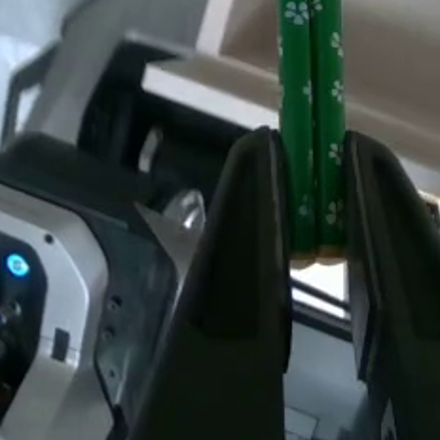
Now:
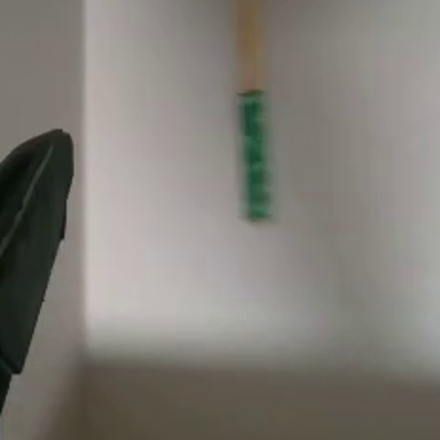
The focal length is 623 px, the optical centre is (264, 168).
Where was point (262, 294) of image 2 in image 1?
out of view
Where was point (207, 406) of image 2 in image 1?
[350, 35]
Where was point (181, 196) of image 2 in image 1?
out of view
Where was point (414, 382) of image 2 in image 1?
out of view
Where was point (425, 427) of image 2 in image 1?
out of view
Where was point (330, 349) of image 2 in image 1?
out of view
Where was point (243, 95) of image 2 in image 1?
out of view
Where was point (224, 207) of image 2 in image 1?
out of view
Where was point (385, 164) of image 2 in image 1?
out of view
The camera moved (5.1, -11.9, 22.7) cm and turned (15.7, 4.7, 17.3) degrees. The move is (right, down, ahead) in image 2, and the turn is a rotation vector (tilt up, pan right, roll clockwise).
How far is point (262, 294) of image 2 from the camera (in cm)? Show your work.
In image 1: out of view, so can't triangulate
Depth by eye ≈ 36.3 cm
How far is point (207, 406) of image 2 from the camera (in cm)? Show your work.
In image 1: (350, 35)
Lens distortion: small
With the camera's turn undone = (350, 35) rotated by (-15.7, -4.7, -17.3) degrees = (281, 194)
Parallax in y = 194 - 406 = -212 px
Pixels from centre = 194 - 168 = 26 px
Depth = (focal length × move down - pixels from centre × move ahead) / parallax = (623 × (-11.9) - 26 × 22.7) / (-212) = (-7413.7 - 590.2) / (-212) = -8003.9 / (-212) = 37.8 cm
